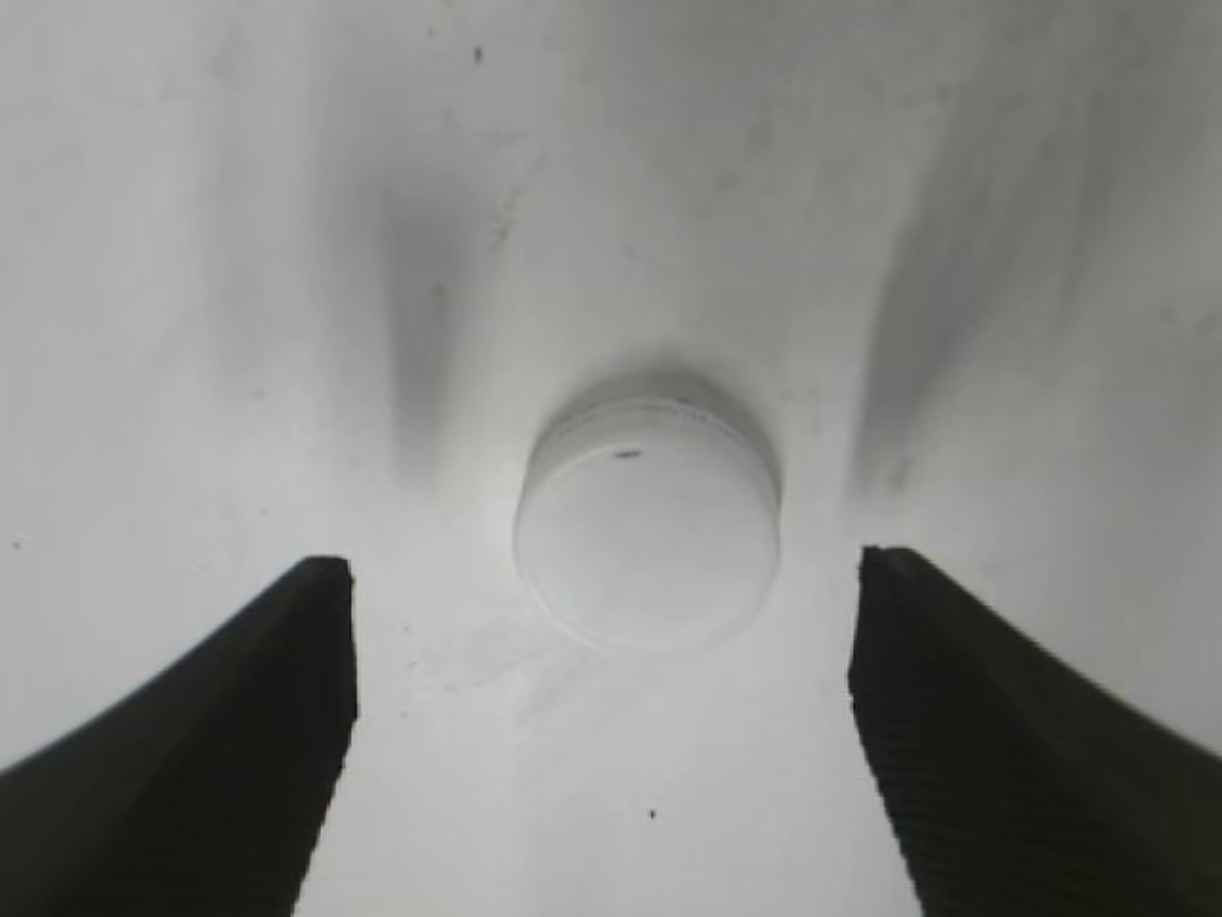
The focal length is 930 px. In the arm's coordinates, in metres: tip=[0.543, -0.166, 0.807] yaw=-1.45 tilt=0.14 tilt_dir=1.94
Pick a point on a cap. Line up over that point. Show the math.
Cap: pixel (648, 518)
Spot straight below the gripper: (621, 541)
Error right in the image ≈ 0.003 m
Error up in the image ≈ 0.004 m
Image right, in the arm's axes = (cos(yaw), sin(yaw)) = (cos(-1.45), sin(-1.45)) = (0.121, -0.993)
Image up, in the arm's axes = (-sin(yaw), cos(yaw)) = (0.993, 0.121)
Move = error right × image right + error up × image up = 0.003 × (0.121, -0.993) + 0.004 × (0.993, 0.121) = (0.004, -0.002) m
Target = tip + move = (0.543, -0.166) + (0.004, -0.002) = (0.547, -0.168) m
Distance to move = √(0.004² + (-0.002)²) = 0.004 m
Lined up before the move (within 0.02 m)? 0.004 < 0.02, so yes
